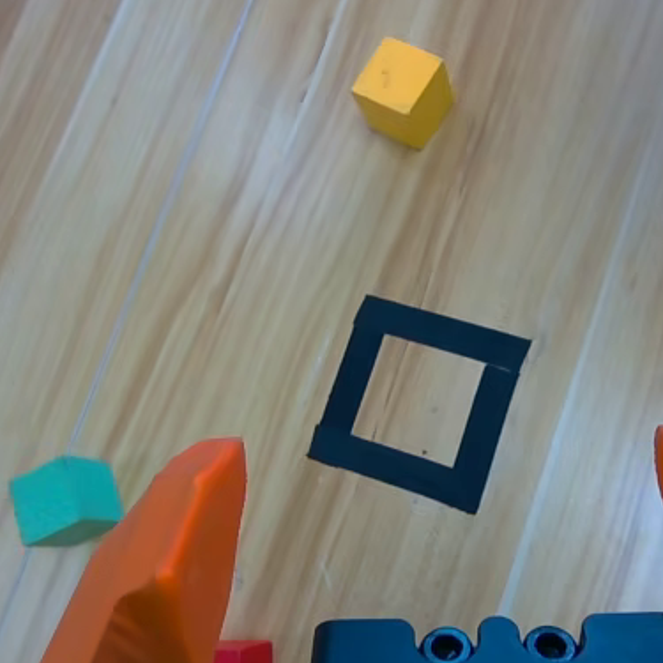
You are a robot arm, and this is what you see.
Does the yellow cube at (403,94) have a width larger than 3 in? Answer: No.
What's the distance from my viewpoint to the yellow cube at (403,94), in inches? Answer: Around 15.4 in.
